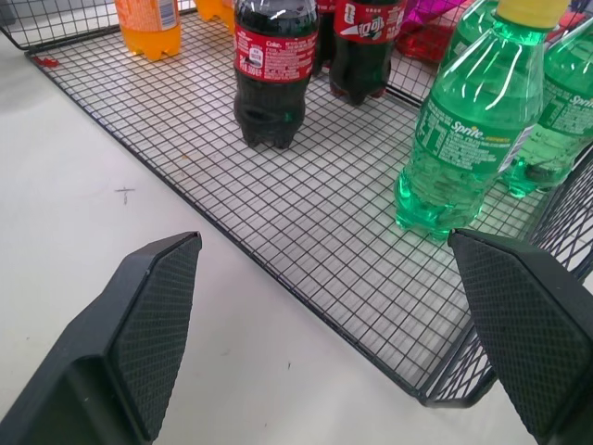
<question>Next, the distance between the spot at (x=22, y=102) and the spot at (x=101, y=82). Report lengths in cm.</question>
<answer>7.2 cm</answer>
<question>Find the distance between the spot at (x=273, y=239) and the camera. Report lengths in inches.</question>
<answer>10.2 in</answer>
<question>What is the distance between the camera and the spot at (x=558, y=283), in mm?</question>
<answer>68 mm</answer>
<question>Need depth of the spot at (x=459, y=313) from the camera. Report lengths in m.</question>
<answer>0.239 m</answer>
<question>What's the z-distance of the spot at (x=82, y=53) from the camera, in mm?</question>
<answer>398 mm</answer>
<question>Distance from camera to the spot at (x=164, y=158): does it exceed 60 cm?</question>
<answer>no</answer>
